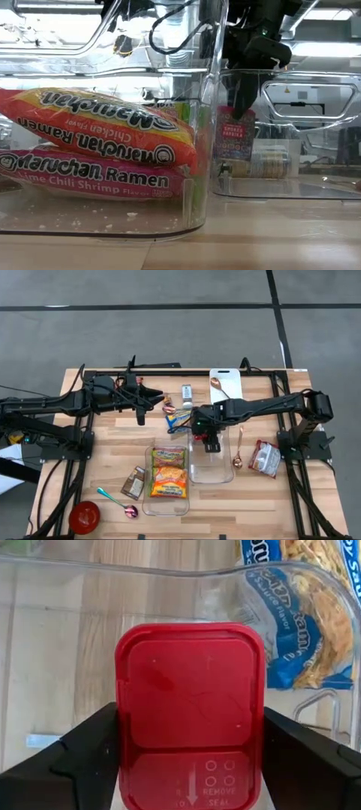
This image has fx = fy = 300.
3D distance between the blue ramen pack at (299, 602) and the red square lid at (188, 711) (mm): 97
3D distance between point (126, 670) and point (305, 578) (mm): 111
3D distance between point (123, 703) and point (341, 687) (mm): 179
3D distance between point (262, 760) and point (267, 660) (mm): 91
